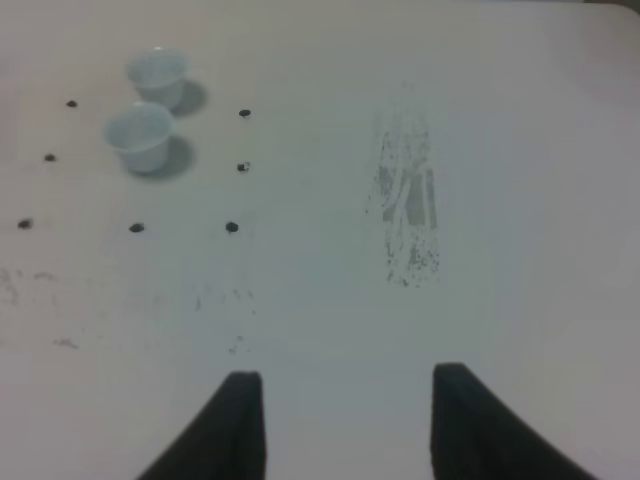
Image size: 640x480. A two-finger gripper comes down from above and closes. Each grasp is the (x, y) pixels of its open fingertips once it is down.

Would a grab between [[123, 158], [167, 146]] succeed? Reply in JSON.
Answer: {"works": false, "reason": "too_narrow"}

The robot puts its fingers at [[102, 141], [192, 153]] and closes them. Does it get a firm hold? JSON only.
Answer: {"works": true}

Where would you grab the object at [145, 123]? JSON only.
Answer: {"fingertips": [[96, 164], [192, 141]]}

